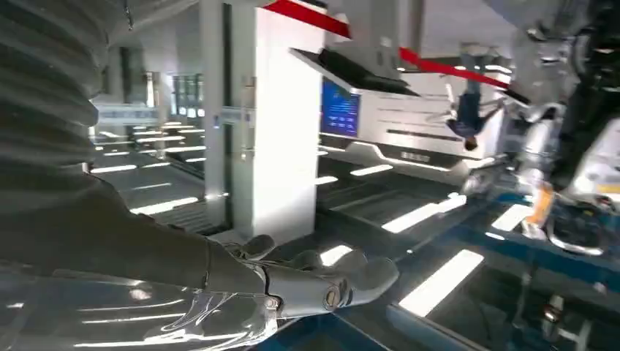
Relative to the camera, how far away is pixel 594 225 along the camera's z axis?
1512mm

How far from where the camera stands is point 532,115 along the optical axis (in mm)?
1445

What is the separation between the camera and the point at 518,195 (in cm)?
534.0

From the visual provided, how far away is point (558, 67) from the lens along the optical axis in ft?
4.609

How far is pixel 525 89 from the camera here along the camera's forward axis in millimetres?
2601
